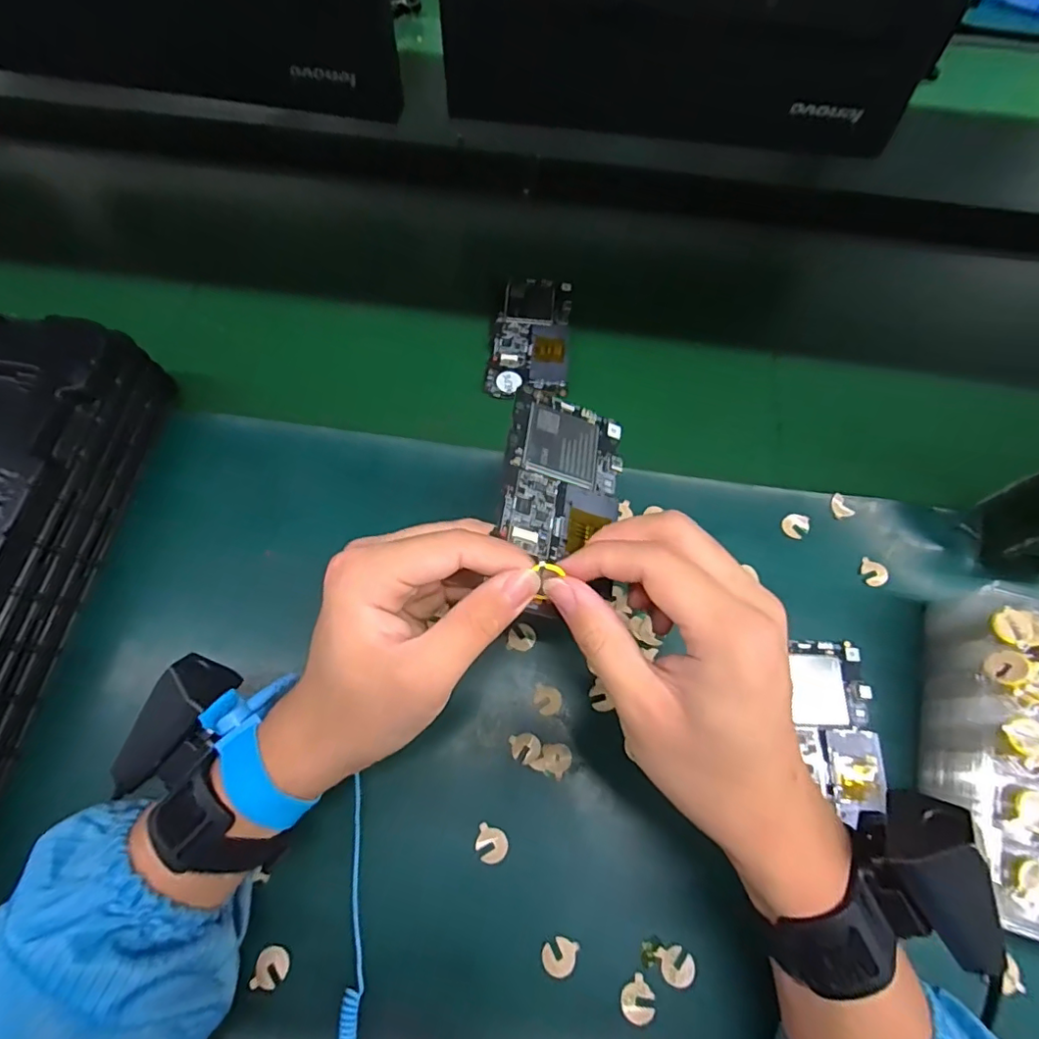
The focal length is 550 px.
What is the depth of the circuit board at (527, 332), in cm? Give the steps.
Opposite edges: (510, 282), (510, 398)
Real span ~ 9.7 cm
Apparent span = 398 - 282 = 116 px
Distance from the camera = focal length * real span / apparent span = 550 * 9.7 / 116 = 46.0 cm
